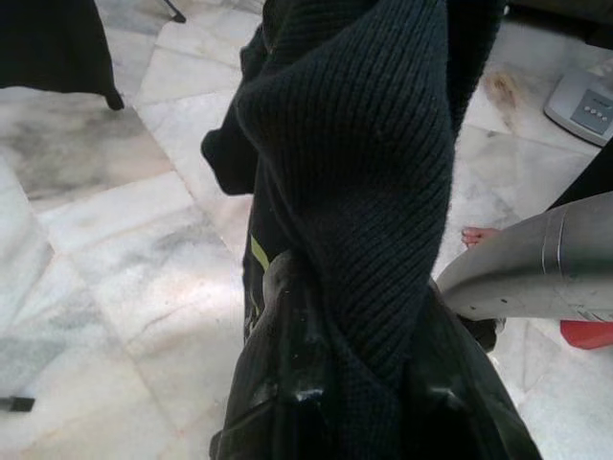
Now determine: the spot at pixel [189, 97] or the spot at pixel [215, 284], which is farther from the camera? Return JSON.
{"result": "spot at pixel [189, 97]"}
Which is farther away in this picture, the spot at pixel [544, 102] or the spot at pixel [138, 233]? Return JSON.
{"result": "spot at pixel [544, 102]"}
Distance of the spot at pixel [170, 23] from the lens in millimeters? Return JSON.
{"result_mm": 1154}
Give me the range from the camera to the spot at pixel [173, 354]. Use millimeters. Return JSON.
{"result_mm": 746}
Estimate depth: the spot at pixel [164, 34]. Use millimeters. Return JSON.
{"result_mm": 1130}
